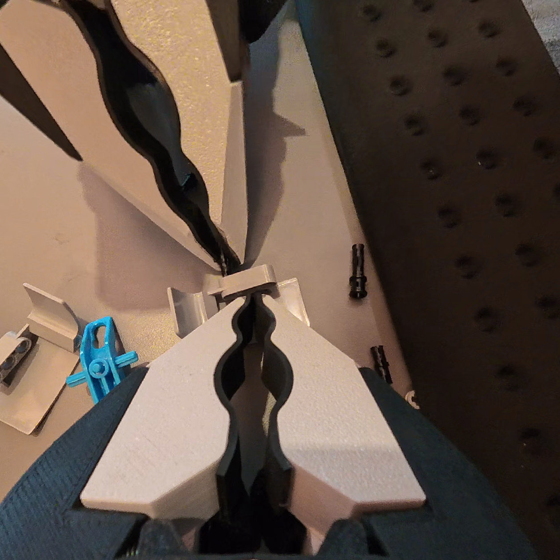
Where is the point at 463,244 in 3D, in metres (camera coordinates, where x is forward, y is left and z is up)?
(0.147, -0.069, 0.011)

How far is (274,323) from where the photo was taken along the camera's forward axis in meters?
0.114

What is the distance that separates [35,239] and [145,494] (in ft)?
0.493

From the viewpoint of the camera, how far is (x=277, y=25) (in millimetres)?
215

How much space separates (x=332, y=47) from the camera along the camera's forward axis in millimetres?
189

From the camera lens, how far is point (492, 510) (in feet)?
0.193

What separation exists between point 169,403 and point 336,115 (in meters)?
0.156

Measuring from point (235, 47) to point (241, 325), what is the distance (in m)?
0.081

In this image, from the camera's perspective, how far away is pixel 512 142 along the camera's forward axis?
6.50 inches

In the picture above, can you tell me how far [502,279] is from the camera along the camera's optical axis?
0.464 feet

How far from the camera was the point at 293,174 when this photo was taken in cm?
18.1

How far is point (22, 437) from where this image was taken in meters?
0.129

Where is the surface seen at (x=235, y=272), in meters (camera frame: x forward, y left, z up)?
(0.160, 0.021, 0.001)

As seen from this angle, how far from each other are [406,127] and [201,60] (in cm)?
9.2

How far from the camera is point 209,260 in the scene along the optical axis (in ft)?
0.496

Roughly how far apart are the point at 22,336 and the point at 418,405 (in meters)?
0.162

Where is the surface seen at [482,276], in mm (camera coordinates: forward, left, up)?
(142, -75, -1)
